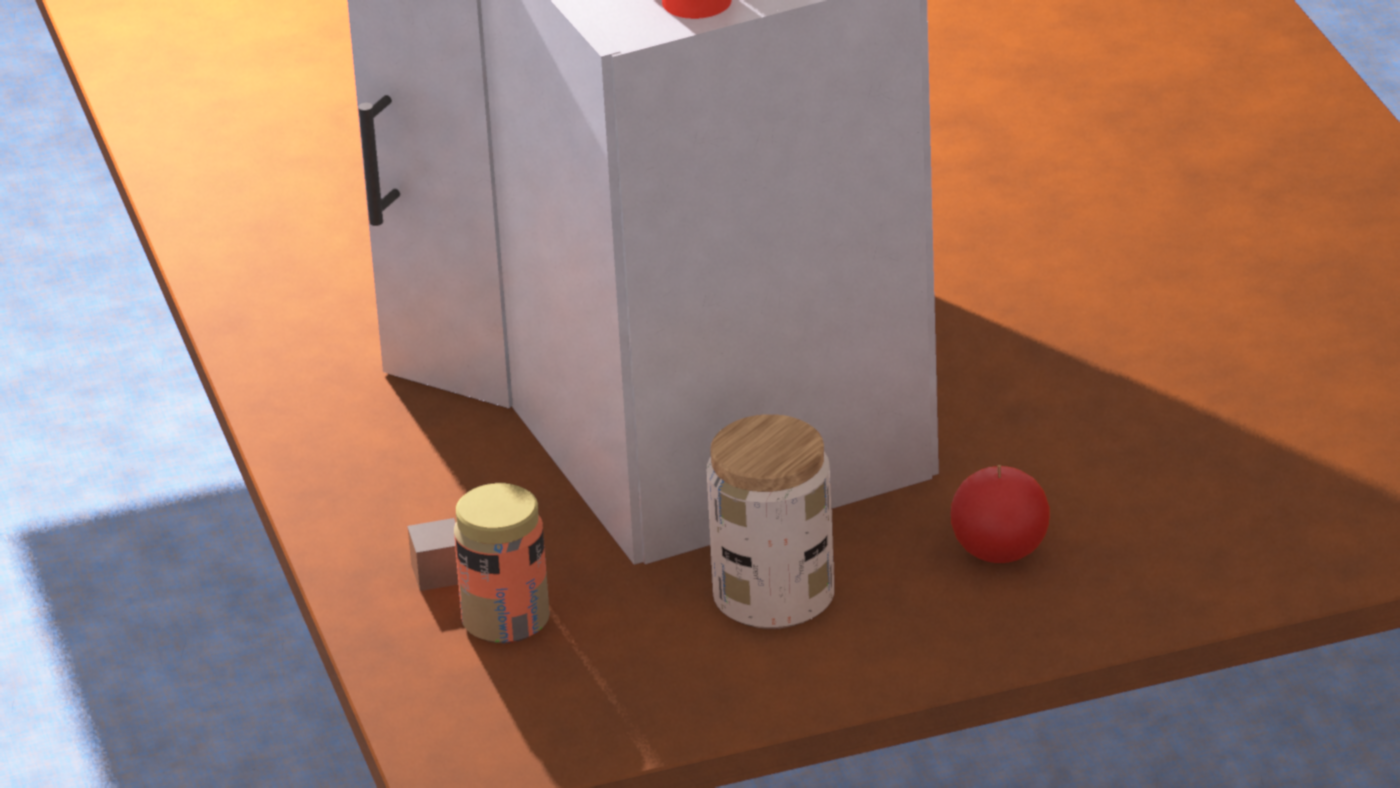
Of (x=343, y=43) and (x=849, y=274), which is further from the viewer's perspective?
(x=343, y=43)

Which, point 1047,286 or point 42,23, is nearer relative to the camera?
point 1047,286

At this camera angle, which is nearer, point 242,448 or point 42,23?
point 242,448

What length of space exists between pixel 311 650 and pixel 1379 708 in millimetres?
1067

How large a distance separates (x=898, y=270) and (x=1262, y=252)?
1.570 feet

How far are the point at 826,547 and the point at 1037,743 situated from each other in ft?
4.124

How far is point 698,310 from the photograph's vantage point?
12.303 ft

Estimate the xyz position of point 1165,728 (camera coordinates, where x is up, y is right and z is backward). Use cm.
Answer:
(-32.6, 45.3, -498.1)

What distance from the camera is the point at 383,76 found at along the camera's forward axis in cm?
391.2

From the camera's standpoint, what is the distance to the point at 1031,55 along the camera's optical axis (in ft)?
14.616

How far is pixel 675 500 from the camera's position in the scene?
383.1cm

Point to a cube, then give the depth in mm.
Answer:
[433, 554], 3819 mm

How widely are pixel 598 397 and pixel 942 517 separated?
11.10 inches

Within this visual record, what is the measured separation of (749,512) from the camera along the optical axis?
3711 mm

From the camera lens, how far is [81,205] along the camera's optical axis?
5889mm

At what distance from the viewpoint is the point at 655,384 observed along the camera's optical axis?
3.768 m

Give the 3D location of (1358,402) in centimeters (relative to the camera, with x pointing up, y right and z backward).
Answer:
(-0.7, 51.3, -398.6)

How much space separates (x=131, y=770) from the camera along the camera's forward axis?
5001 millimetres
